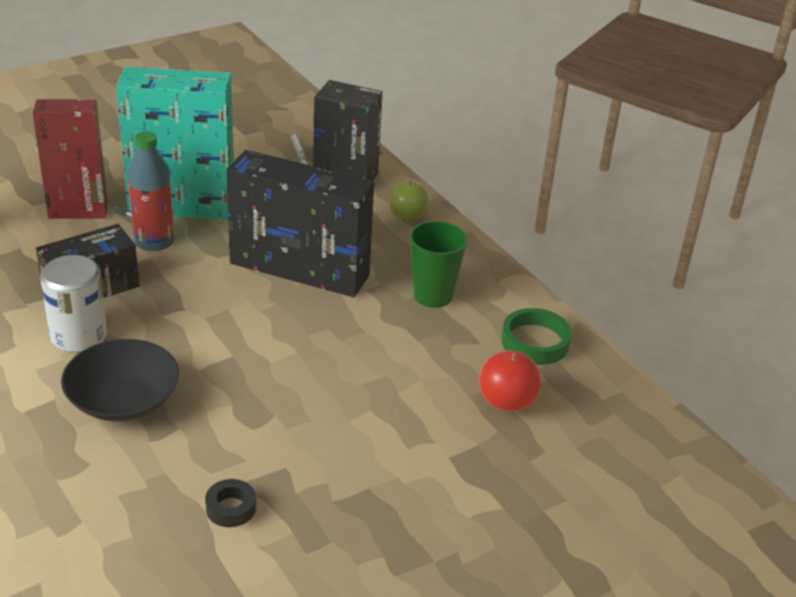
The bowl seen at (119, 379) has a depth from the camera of 1.53 m.
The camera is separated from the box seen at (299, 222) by 1.65 m.
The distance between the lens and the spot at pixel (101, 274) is 1.64 m.
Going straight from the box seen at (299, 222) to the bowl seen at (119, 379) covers 0.33 m.
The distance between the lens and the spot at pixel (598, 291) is 2.86 m.
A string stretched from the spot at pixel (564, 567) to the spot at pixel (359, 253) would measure 0.55 m.
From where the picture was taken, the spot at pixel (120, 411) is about 1.48 m away.
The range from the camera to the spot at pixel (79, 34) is 3.77 m.
